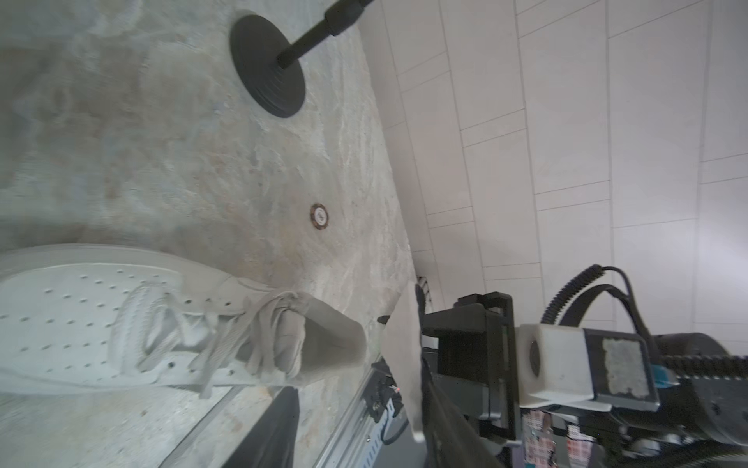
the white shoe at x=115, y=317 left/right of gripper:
Left.
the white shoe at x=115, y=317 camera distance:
15.6 centimeters.
